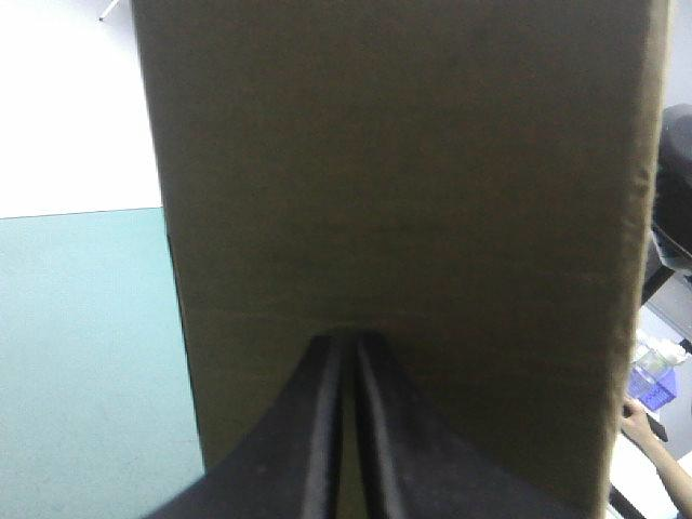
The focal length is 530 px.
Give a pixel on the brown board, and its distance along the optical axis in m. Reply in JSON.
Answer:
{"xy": [400, 184], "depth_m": 0.105}

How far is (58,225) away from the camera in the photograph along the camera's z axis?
0.653 metres

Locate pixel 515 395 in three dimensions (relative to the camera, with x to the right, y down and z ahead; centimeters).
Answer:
(3.6, 3.3, 11.1)

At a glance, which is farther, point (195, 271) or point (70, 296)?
point (70, 296)

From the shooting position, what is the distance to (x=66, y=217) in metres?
0.671

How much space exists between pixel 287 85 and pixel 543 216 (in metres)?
0.055

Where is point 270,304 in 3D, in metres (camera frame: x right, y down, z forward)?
(-0.016, 0.016, 0.119)

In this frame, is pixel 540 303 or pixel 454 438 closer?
pixel 454 438

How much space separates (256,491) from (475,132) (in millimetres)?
70

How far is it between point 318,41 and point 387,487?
77 mm

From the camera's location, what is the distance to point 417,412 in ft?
0.272

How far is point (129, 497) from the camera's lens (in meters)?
0.458

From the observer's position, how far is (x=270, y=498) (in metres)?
0.062

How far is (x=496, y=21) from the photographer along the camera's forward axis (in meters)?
0.093

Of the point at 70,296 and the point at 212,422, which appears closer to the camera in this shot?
the point at 212,422

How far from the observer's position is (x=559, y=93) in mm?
94

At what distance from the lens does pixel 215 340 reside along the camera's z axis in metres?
0.125

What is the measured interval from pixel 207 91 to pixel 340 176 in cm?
3.2
